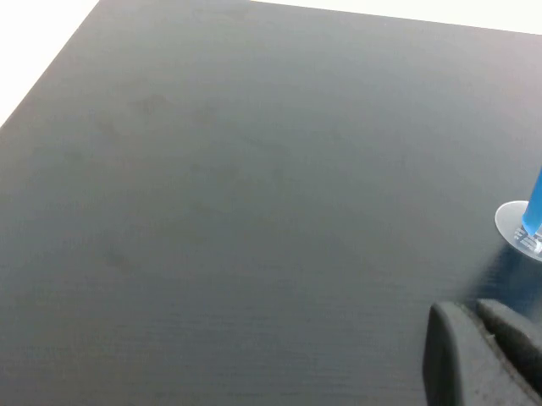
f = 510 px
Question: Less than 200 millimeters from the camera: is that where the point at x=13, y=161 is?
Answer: No.

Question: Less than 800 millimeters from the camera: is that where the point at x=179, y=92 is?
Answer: Yes.

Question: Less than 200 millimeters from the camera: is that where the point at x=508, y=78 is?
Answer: No.

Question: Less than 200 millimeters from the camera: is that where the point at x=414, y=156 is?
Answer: No.

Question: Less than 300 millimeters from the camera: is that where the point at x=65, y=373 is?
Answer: Yes.

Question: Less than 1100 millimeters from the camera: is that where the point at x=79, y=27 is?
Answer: Yes.

